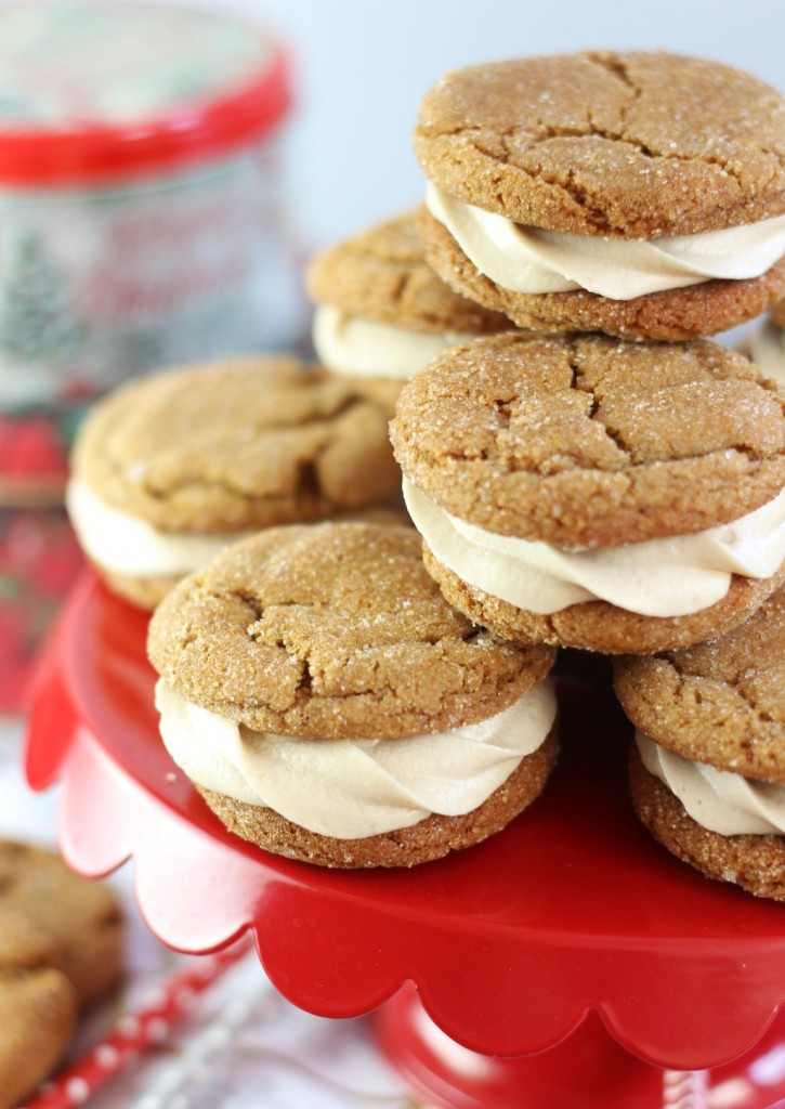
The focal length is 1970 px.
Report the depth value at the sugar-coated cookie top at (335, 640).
33.3 cm

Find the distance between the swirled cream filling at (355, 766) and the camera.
32.8 cm

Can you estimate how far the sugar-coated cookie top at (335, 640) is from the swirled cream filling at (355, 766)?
2.2 cm

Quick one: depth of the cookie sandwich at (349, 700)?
32.5 cm

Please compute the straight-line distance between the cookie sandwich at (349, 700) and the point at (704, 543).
6.3 cm

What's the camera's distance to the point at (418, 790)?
33.2 cm

